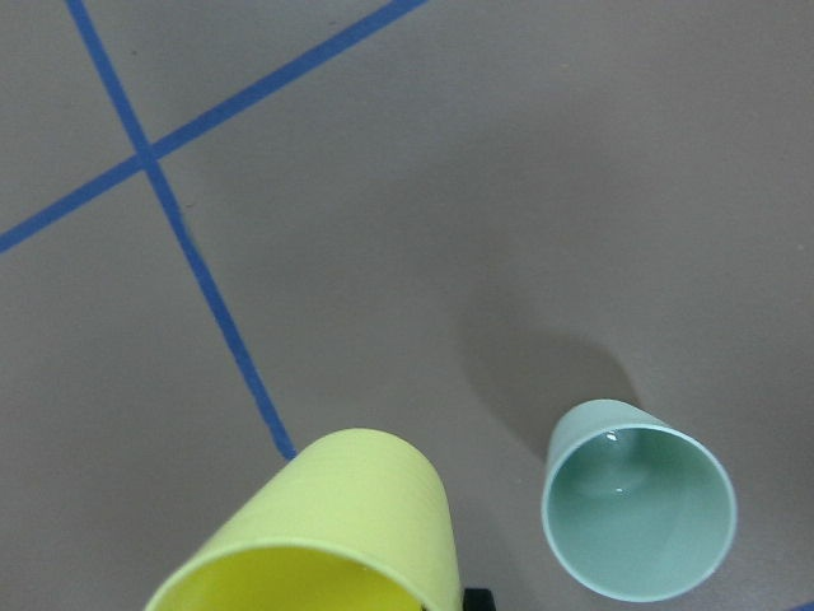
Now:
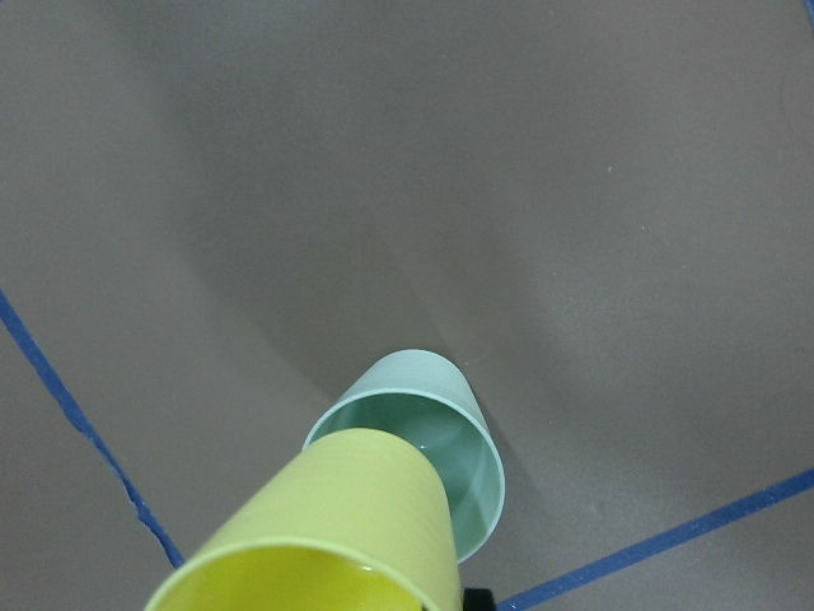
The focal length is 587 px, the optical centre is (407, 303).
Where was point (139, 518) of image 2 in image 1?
hidden
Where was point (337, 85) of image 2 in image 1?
[542, 170]
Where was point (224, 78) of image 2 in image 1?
[444, 160]
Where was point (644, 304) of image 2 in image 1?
[812, 372]
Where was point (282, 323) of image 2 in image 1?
[473, 372]
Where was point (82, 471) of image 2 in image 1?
hidden
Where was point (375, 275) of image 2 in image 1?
[562, 333]
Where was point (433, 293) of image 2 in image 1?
[614, 352]
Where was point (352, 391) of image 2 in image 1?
[578, 429]
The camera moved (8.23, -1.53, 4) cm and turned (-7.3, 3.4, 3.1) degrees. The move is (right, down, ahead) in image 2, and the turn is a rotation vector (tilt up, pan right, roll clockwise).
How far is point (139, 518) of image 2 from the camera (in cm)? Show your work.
In image 1: hidden, so can't triangulate
Estimated depth ≈ 32.8 cm
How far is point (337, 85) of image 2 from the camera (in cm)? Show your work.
In image 1: (542, 170)
Lens distortion: small
With the camera's turn undone = (542, 170) rotated by (7.3, -3.4, -3.1) degrees = (501, 84)
Disparity in x = 501 − 337 = 164 px
Pixels from centre = 501 − 407 = 94 px
Depth = (focal length × move right − pixels from centre × move ahead) / disparity = (587 × 8.23 − 94 × 4) / 164 = (4831.01 − 376) / 164 = 4455.01 / 164 = 27.2 cm
